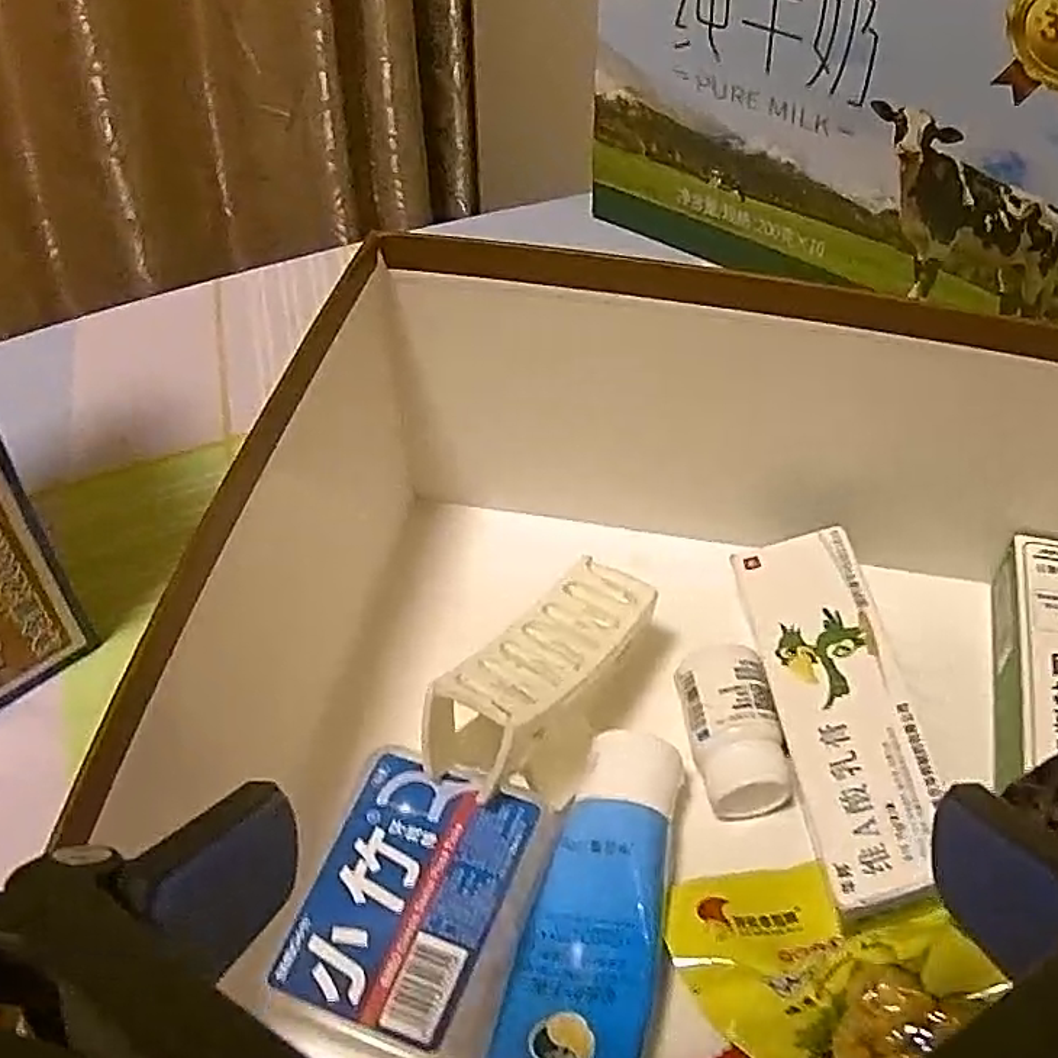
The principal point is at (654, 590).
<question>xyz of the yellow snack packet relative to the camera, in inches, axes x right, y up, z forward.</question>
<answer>(2.5, -4.6, 10.1)</answer>
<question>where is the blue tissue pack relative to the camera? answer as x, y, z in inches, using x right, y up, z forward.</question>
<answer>(-2.2, -3.8, 10.4)</answer>
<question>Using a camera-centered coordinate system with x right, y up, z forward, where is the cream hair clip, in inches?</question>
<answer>(-0.8, -1.4, 11.6)</answer>
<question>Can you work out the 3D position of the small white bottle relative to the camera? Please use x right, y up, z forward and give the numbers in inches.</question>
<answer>(1.3, -2.2, 12.3)</answer>
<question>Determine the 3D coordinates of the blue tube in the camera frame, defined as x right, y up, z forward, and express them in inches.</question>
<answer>(-0.2, -4.0, 10.8)</answer>
